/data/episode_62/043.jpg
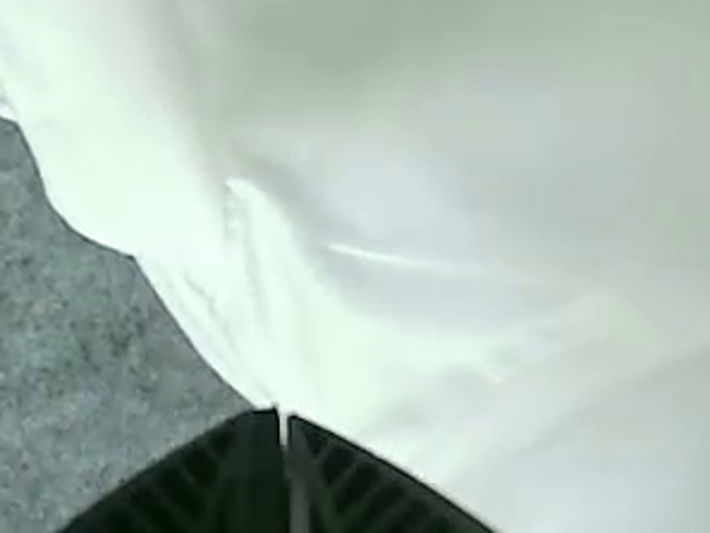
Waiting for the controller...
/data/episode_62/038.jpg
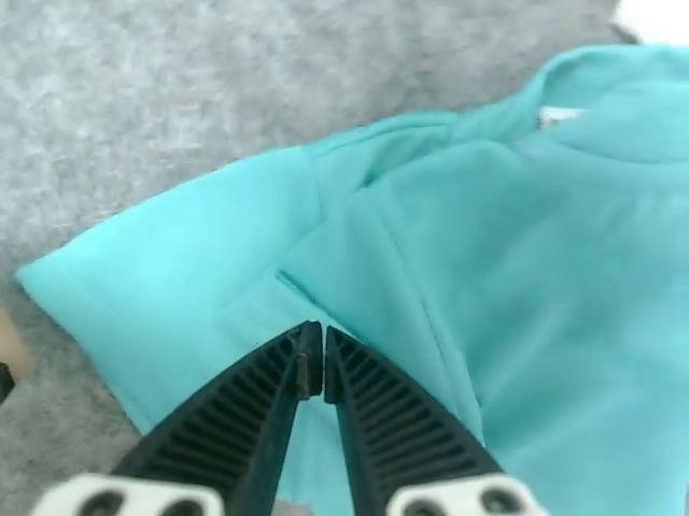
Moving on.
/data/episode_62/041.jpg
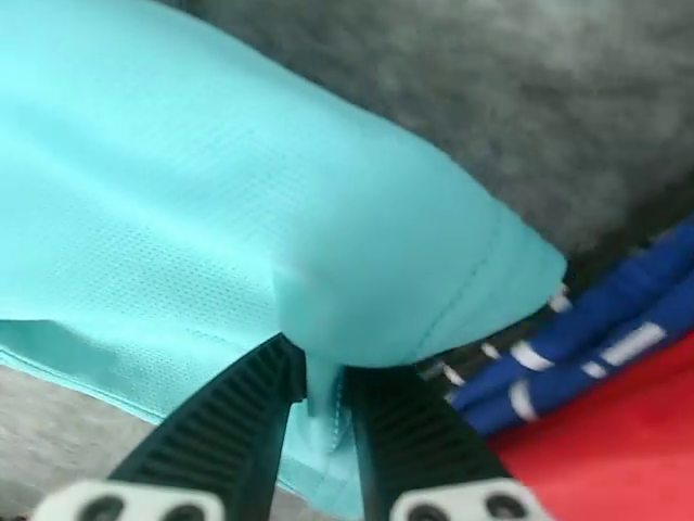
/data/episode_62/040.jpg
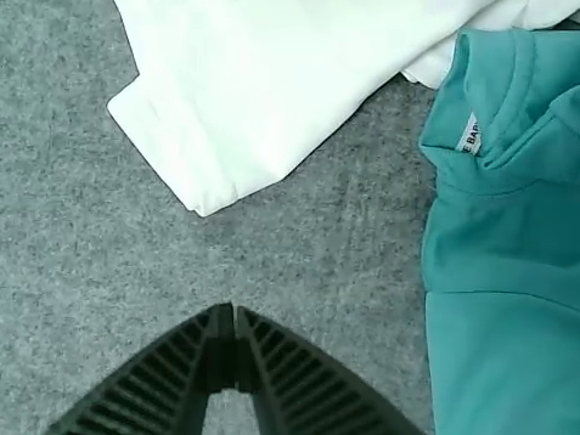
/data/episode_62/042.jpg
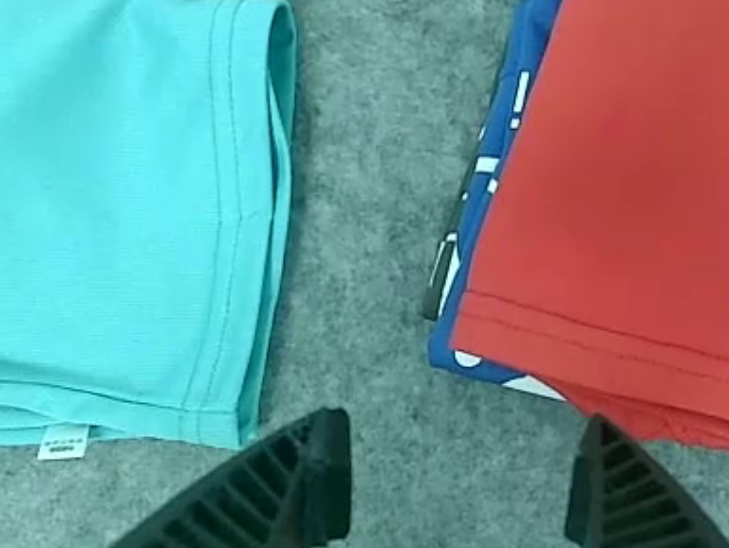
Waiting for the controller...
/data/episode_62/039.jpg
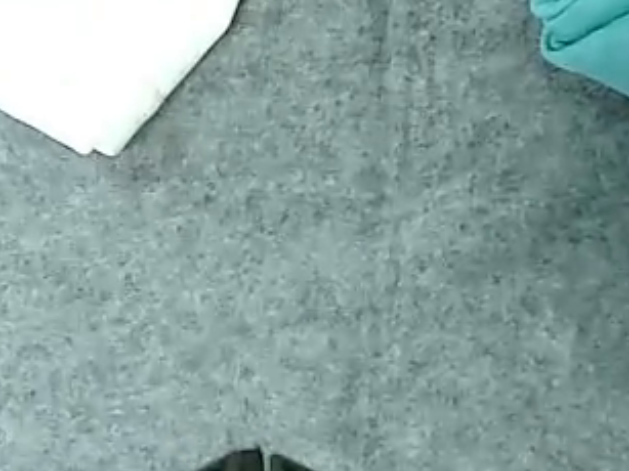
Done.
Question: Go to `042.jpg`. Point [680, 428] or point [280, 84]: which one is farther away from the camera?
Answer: point [280, 84]

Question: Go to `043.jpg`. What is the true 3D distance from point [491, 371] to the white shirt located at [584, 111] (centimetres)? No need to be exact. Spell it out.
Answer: four centimetres

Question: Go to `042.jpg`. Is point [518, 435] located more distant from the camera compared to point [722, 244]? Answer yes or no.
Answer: yes

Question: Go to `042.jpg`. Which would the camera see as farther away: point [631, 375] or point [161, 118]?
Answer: point [161, 118]

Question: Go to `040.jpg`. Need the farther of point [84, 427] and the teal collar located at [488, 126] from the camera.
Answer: the teal collar located at [488, 126]

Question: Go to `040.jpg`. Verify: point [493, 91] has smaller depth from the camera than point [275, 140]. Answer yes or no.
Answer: yes

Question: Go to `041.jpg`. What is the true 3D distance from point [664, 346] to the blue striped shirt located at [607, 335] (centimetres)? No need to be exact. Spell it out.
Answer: one centimetre

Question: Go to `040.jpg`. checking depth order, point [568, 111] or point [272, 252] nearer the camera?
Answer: point [568, 111]

